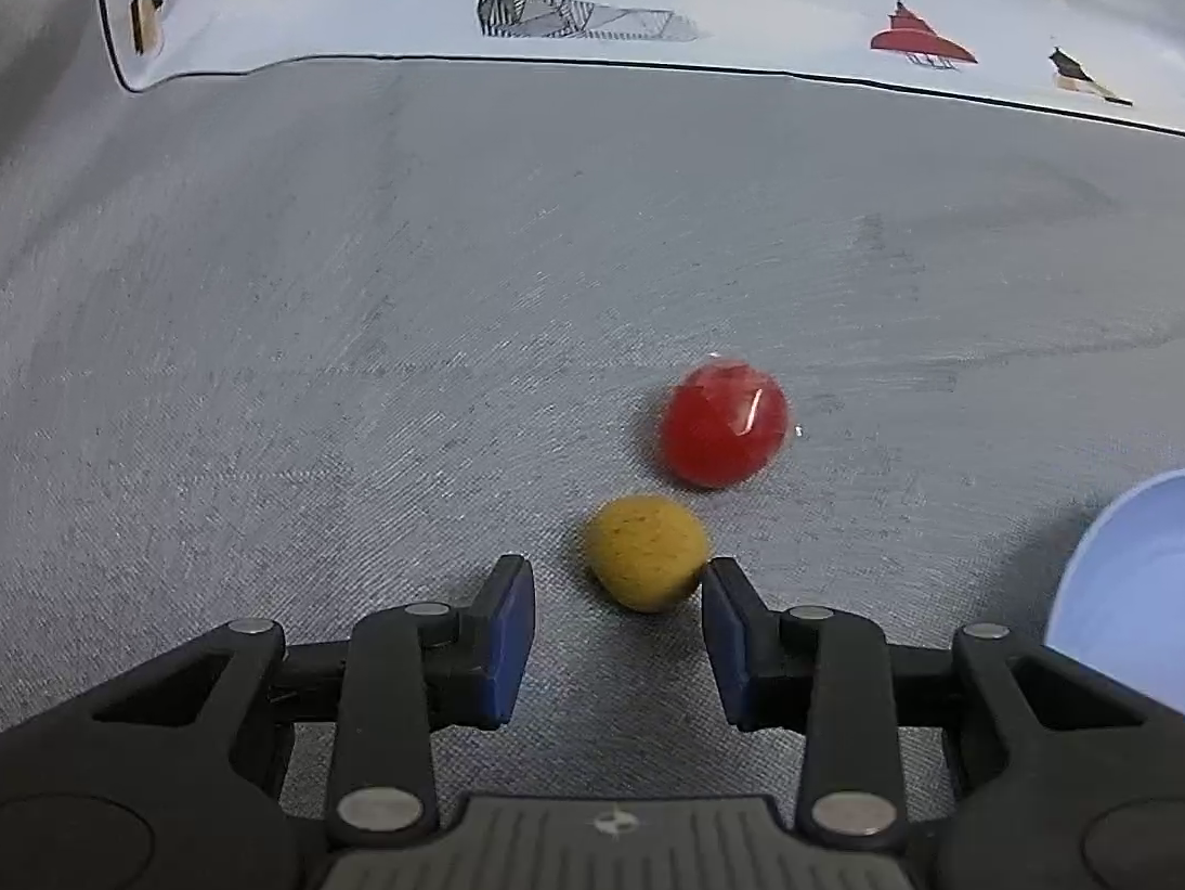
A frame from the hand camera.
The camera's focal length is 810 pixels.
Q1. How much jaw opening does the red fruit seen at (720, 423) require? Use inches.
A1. I'd estimate 1.2 inches.

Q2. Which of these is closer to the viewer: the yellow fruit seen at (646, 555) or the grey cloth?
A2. The yellow fruit, by the look of it.

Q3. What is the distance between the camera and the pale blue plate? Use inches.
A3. About 7.5 inches.

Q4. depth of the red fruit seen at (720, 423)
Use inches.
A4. It's 7.7 inches away.

